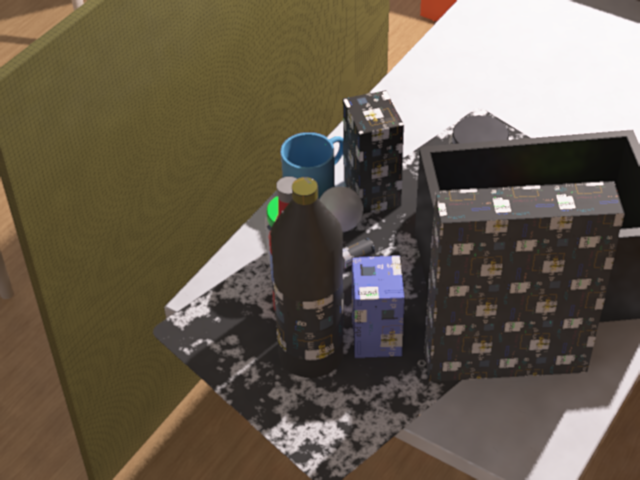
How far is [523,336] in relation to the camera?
5.038 ft

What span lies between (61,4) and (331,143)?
5.975ft

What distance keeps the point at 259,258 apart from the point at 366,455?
0.370 meters

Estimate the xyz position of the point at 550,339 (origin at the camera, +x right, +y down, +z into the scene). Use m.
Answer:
(0.295, 0.127, 1.543)

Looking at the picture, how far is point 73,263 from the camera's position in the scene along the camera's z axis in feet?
6.268

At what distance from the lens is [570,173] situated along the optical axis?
5.611 ft

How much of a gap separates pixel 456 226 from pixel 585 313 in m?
0.242

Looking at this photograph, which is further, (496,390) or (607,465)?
(607,465)

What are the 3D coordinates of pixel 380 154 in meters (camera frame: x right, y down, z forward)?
(0.087, -0.123, 1.733)

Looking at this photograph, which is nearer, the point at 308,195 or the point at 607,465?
the point at 308,195

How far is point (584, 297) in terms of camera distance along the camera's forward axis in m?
1.487

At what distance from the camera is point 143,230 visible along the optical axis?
205.3 cm

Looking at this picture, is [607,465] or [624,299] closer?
[624,299]

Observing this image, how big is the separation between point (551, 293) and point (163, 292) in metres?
0.916

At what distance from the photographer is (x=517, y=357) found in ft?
5.140

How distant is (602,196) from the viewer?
140.2 cm

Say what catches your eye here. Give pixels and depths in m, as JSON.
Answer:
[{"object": "mug", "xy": [312, 156], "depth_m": 1.856}, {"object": "box", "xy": [377, 306], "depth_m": 1.549}]

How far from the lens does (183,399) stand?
8.002 feet
